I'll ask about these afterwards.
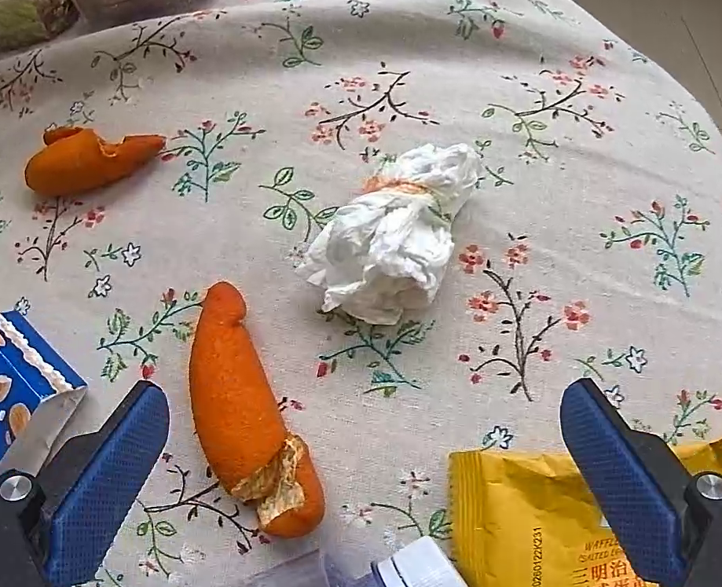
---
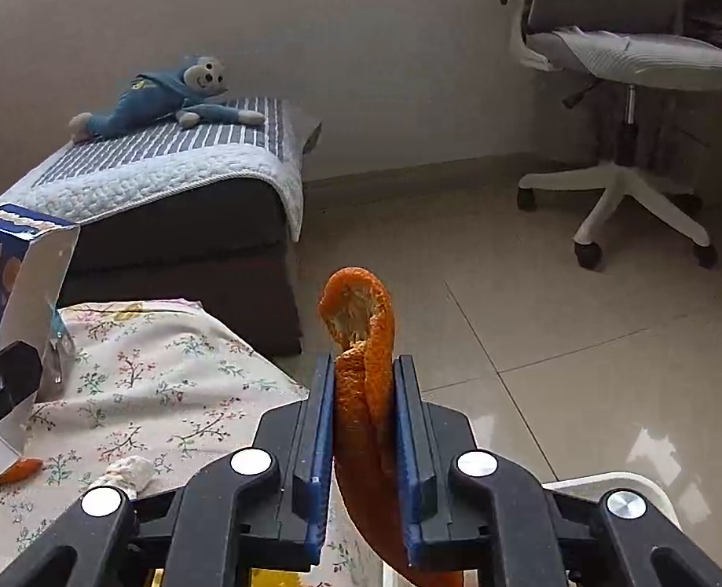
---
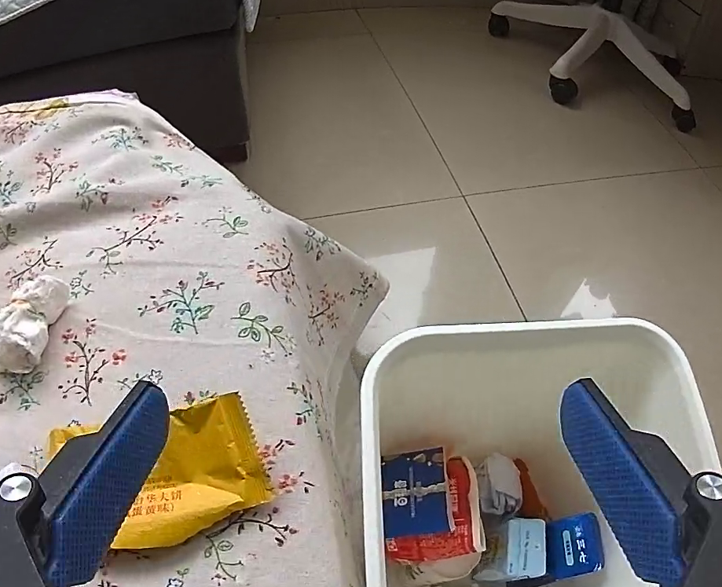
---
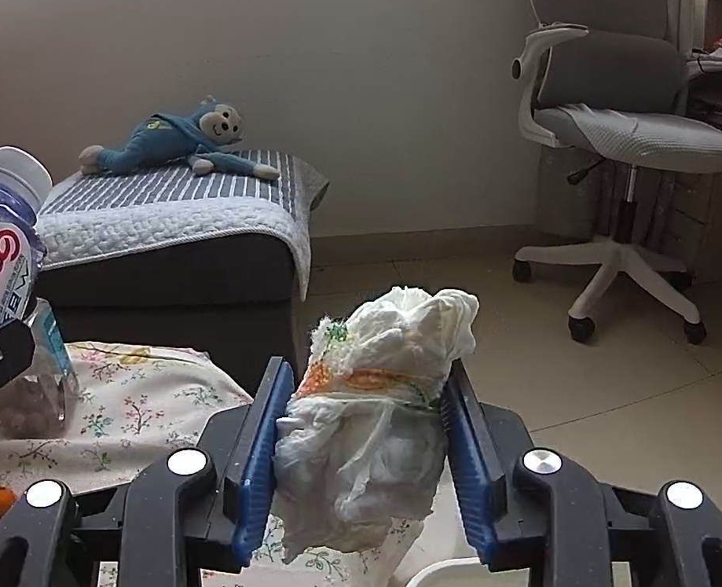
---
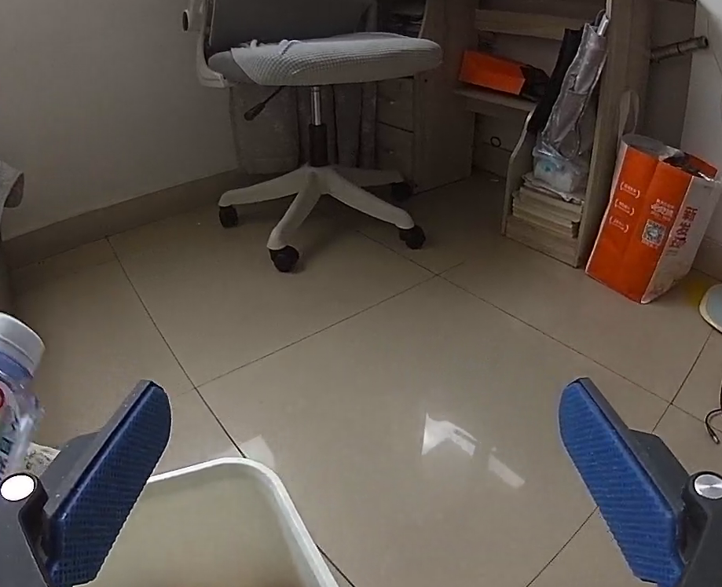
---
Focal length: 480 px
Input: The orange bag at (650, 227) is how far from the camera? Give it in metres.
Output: 0.879 m
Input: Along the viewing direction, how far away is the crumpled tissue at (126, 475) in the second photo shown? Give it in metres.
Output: 0.346 m
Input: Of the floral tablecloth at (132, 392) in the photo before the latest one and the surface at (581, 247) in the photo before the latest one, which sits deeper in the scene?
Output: the surface at (581, 247) in the photo before the latest one
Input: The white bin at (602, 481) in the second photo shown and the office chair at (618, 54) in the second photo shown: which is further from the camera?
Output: the office chair
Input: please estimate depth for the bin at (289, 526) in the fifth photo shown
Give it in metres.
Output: 0.315 m
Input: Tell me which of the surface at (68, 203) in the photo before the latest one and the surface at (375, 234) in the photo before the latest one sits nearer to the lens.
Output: the surface at (68, 203) in the photo before the latest one
